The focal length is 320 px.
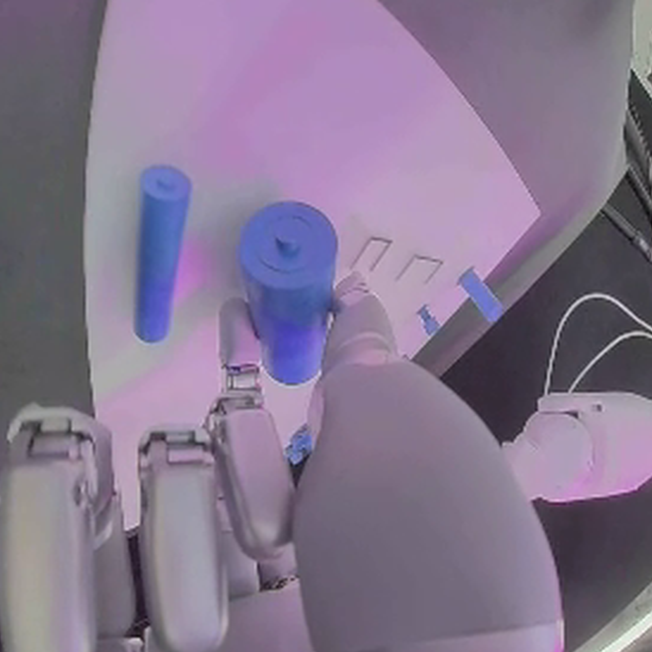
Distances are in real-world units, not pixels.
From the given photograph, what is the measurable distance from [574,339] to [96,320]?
0.809m

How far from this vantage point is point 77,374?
0.366ft

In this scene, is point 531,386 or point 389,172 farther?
point 531,386

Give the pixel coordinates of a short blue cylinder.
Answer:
(289, 286)

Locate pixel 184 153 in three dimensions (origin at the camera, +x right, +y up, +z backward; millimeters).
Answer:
(-39, 41, -83)

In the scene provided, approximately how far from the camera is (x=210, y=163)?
9.0cm

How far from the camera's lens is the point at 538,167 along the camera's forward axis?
225mm

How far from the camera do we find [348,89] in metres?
0.099

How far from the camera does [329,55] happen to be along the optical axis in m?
0.087

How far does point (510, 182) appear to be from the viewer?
0.699 feet

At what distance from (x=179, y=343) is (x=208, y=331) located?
1.4cm

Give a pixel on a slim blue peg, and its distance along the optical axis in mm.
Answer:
(158, 253), 82 mm

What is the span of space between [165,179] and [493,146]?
0.175 m

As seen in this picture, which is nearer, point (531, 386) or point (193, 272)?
point (193, 272)

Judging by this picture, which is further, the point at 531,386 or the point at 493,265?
the point at 531,386

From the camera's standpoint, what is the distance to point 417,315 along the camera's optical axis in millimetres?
284

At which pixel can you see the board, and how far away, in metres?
(322, 91), 0.095 metres

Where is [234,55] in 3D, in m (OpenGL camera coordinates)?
(-0.022, 0.057, -0.073)

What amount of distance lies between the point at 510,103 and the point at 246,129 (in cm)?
14.8

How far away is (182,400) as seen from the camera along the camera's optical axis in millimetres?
168
